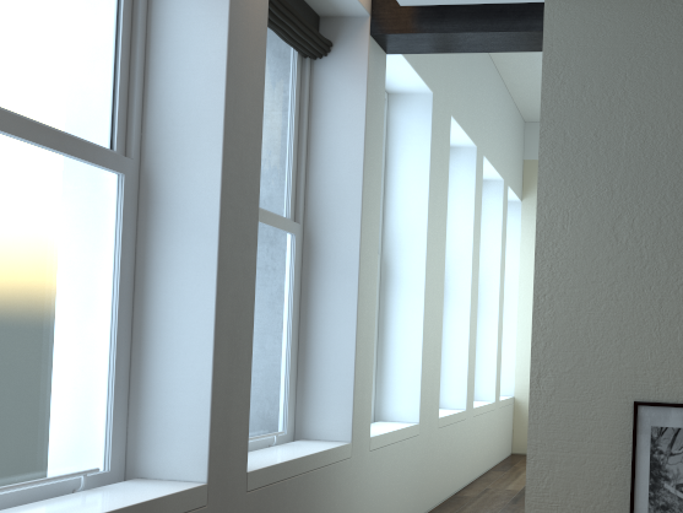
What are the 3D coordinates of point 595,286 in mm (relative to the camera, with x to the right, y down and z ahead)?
(1245, 146, 5267)

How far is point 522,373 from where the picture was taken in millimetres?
12699

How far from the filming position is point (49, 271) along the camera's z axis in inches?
140

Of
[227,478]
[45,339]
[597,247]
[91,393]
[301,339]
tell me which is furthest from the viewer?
[301,339]

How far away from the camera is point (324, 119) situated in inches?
238

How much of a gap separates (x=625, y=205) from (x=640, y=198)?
0.26ft

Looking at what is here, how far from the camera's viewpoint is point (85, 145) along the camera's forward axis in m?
3.75

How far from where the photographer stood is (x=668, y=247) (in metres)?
5.19

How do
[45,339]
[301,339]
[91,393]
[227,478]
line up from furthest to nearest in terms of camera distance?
[301,339] > [227,478] > [91,393] > [45,339]

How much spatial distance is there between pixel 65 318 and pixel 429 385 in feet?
14.8

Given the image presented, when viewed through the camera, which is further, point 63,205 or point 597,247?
point 597,247

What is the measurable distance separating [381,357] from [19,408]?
4448 millimetres

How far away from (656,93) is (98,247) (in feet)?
9.42

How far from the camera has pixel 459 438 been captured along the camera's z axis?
910 cm

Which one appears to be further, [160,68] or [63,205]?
[160,68]

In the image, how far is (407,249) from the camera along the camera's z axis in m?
7.66

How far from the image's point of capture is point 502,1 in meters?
5.64

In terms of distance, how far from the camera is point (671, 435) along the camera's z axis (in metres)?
5.06

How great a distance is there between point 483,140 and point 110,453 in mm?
6639

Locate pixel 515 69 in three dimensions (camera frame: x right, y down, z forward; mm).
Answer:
(1698, -1816, 10619)

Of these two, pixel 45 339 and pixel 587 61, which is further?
pixel 587 61

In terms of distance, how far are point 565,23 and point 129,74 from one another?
2.35 metres

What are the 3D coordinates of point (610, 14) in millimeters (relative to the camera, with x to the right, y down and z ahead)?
(1326, -1194, 5371)
